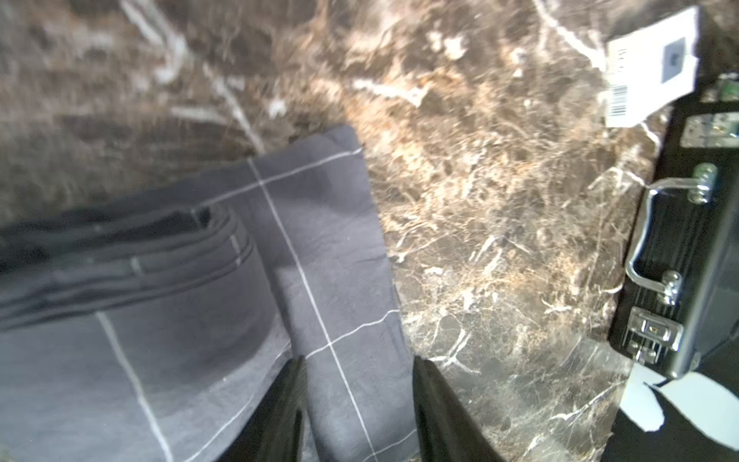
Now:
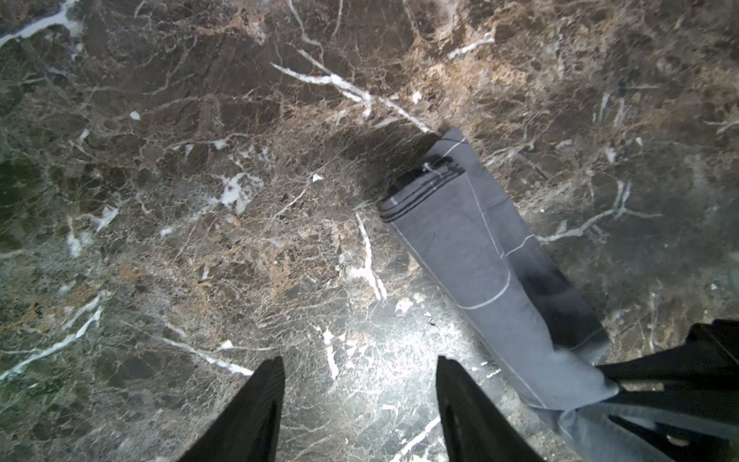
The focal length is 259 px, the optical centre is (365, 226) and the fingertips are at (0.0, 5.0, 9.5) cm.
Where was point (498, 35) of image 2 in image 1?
[425, 103]
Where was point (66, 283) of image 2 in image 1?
out of view
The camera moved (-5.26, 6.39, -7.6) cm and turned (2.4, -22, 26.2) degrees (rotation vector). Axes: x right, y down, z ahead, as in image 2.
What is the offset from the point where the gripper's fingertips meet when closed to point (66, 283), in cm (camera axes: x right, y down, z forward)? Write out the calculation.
In image 1: out of view, so can't triangulate
Depth by eye ≈ 18.7 cm
Right of the camera ≈ -21.8 cm
Down from the camera ≈ 3.9 cm
Offset = (right, down, depth) − fingertips = (-21.8, 3.9, 18.7) − (0.0, 5.0, 9.5) = (-21.8, -1.1, 9.2) cm
Between the fingers? no
